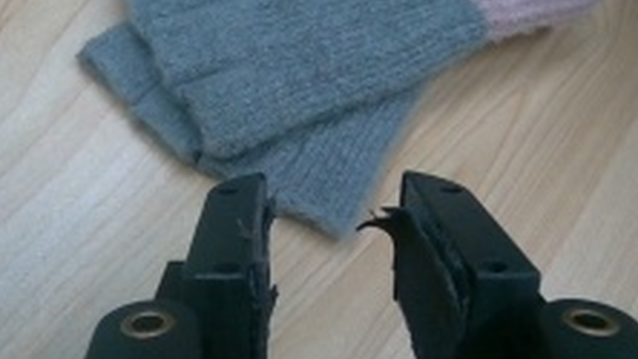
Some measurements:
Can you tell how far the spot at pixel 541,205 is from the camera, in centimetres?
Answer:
20.2 cm
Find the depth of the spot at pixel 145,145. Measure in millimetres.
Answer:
180 mm
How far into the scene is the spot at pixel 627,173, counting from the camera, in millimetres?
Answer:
218 mm
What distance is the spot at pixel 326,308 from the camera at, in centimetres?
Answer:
16.8 cm
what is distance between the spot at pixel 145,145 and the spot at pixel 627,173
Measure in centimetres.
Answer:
16.0 cm
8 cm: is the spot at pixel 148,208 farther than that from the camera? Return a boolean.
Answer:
true
